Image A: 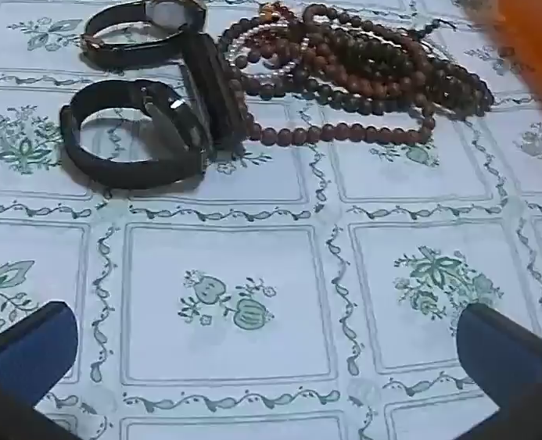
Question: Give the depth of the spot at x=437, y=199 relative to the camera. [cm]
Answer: 28.2 centimeters.

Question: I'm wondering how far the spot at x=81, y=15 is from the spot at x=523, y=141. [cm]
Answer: 27.7 centimeters.

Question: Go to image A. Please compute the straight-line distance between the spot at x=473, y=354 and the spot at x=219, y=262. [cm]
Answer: 13.3 centimeters.

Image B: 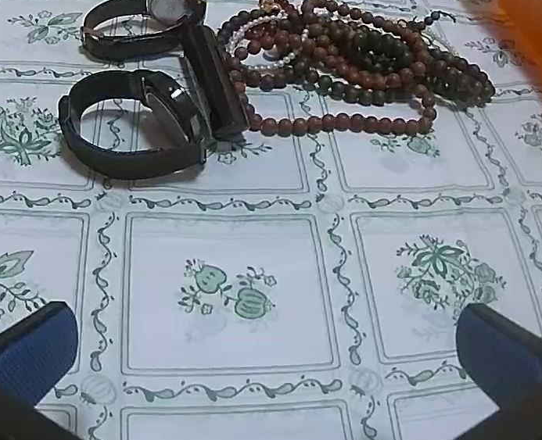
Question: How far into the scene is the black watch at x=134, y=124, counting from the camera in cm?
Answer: 27.8 centimeters.

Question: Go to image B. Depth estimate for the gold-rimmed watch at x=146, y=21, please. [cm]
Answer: 33.1 centimeters.

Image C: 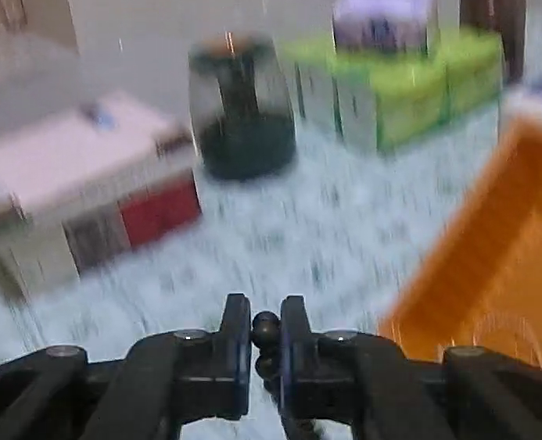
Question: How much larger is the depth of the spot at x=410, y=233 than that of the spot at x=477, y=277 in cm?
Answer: 12.7 centimeters.

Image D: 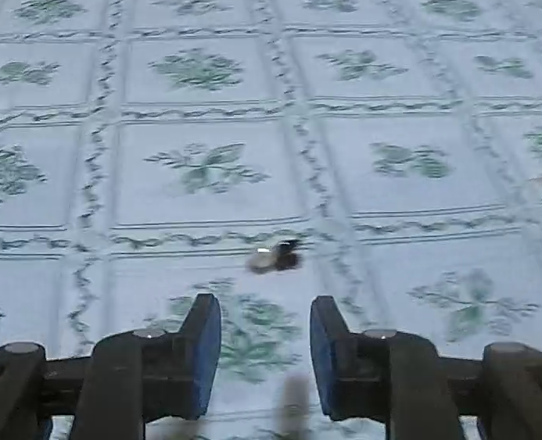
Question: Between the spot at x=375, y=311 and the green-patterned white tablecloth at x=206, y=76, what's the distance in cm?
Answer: 16.8 centimeters.

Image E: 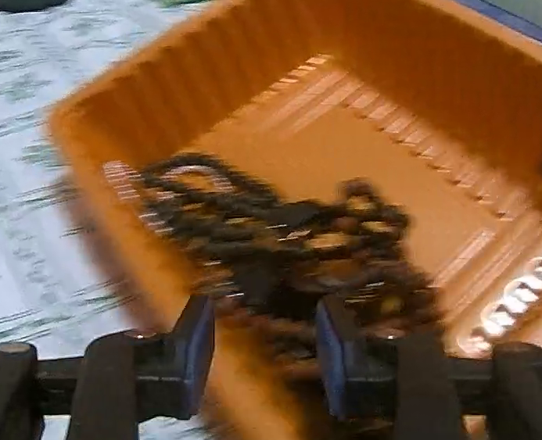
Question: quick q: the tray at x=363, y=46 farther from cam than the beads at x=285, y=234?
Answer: Yes.

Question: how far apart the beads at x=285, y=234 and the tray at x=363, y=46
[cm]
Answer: 15.1 centimeters.

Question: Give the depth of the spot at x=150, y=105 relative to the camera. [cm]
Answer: 32.6 centimeters.

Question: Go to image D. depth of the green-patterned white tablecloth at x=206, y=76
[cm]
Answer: 31.3 centimeters.

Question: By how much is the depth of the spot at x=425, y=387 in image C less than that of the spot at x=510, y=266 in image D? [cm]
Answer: 14.7 centimeters.

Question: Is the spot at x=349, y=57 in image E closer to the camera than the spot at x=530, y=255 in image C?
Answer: Yes.

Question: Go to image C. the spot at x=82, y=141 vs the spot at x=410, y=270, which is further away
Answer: The spot at x=82, y=141.

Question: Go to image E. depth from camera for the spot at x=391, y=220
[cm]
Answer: 24.6 centimeters.

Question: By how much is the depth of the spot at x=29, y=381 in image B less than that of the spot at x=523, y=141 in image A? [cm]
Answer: 20.1 centimeters.

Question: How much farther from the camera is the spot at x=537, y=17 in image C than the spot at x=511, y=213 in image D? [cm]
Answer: 90.4 centimeters.

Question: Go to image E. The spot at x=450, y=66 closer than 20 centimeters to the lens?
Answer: No.

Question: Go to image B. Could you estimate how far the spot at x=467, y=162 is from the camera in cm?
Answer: 29.6 centimeters.

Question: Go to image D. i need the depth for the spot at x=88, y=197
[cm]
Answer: 24.1 centimeters.

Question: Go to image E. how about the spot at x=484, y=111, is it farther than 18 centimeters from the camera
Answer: Yes.

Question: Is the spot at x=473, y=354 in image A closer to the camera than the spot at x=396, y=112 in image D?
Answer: Yes.

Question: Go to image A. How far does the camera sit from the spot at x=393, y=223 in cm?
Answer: 26.8 centimeters.

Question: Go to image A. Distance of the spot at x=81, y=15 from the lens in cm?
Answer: 32.9 centimeters.

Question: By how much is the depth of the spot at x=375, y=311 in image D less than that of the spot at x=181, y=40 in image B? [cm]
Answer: 9.3 centimeters.

